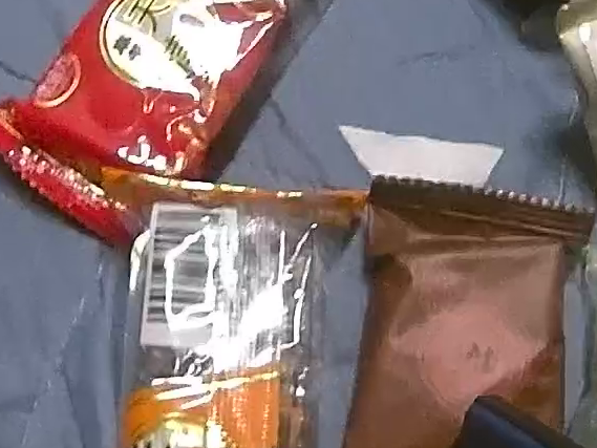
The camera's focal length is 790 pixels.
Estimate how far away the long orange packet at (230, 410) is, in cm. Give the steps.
Real size ≈ 3.8 cm
Opposite edges: (123, 409), (309, 411)
Size in pixels = √((309 − 123)² + (411 − 409)²) = 186 px
Distance from the camera = focal length × real size ÷ size in pixels = 790 × 3.8 ÷ 186 = 16.1 cm
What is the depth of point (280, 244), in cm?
16.5
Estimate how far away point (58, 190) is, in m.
0.194
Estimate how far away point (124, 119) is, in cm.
19.0
